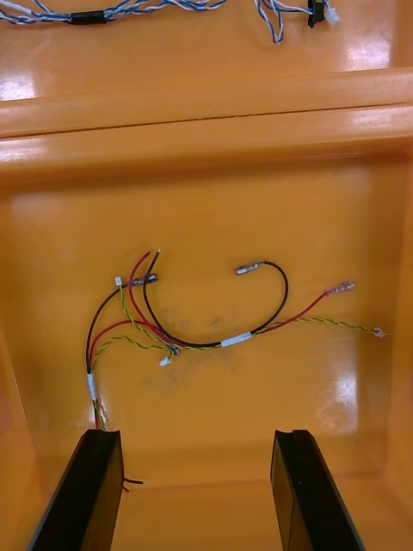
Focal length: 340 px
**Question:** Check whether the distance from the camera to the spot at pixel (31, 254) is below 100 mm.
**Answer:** no

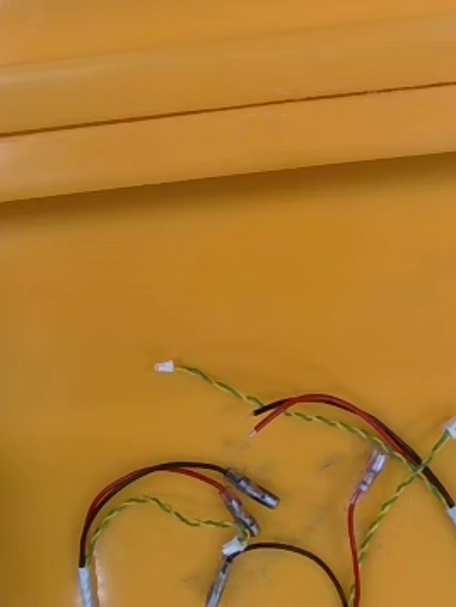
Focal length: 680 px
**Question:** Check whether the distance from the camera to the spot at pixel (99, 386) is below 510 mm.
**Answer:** yes

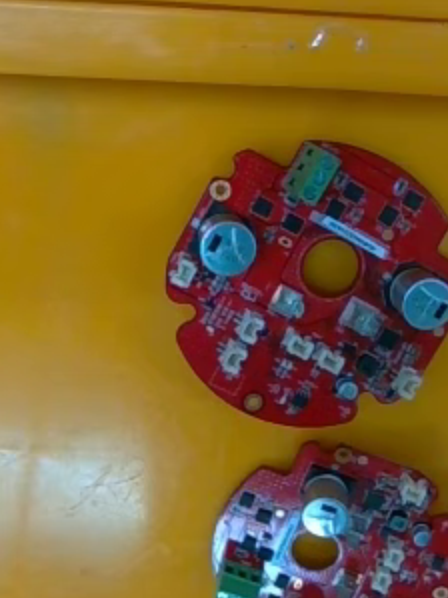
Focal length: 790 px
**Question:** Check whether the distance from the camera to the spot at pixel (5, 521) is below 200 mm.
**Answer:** no

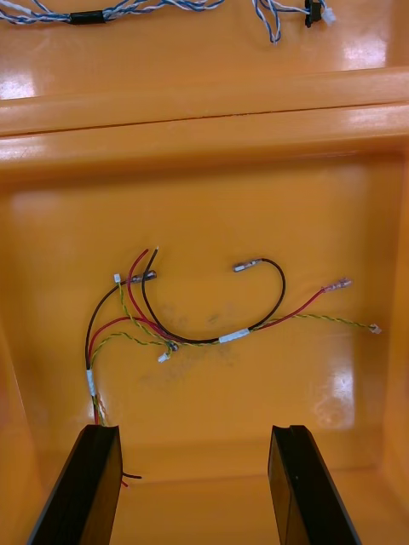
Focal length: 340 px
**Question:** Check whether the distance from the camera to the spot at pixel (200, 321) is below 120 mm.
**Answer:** no

